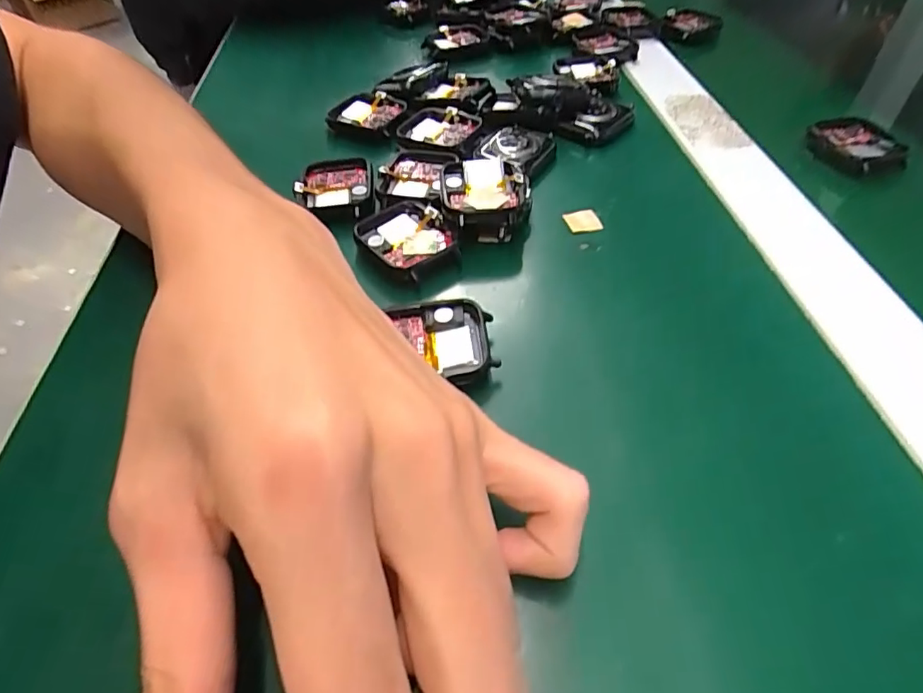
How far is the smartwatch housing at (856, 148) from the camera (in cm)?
29.2
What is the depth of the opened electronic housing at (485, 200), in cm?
24.8
